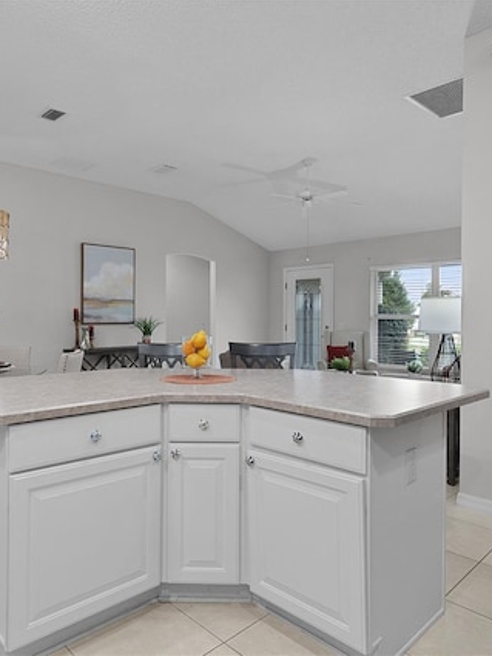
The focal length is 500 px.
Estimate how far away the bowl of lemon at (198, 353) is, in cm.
225.0
